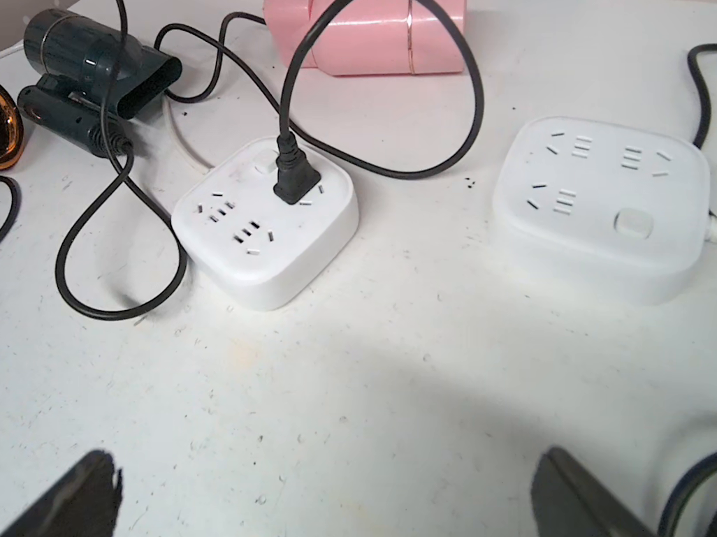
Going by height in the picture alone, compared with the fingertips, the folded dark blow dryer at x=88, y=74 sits higher.
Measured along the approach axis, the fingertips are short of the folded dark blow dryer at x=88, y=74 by 32.8cm.
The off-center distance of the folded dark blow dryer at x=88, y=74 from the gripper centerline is 19.9cm to the left.
